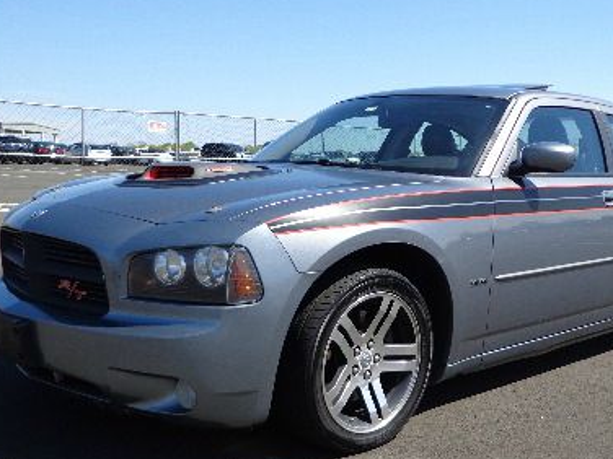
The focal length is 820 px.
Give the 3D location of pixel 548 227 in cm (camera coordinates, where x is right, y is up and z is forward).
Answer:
(114, 1, 381)

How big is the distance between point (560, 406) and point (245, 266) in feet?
6.14

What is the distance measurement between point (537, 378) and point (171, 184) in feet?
7.17

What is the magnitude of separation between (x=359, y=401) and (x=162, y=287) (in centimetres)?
93

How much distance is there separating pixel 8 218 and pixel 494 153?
2203 millimetres

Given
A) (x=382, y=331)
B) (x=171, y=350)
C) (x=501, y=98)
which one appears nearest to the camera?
(x=171, y=350)

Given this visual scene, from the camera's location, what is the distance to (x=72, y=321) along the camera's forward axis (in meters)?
2.94

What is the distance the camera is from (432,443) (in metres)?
3.29

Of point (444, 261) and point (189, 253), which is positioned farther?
point (444, 261)

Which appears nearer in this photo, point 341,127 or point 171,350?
point 171,350

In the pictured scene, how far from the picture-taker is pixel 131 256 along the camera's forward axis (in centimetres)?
287

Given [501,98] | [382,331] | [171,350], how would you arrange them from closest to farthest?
[171,350]
[382,331]
[501,98]

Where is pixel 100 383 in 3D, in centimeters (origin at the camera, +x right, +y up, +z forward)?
(-71, -53, 285)

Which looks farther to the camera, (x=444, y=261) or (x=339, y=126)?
(x=339, y=126)

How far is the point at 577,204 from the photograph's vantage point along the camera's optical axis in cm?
402

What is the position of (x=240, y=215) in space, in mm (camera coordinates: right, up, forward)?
(-232, 49, 2896)

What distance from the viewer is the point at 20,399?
145 inches

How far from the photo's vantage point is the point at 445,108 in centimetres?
418

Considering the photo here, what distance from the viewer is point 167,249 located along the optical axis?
9.31 ft

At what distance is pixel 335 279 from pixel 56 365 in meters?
1.05

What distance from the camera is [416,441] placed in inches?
131

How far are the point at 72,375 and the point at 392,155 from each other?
187 centimetres

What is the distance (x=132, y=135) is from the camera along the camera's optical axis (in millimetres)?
18030
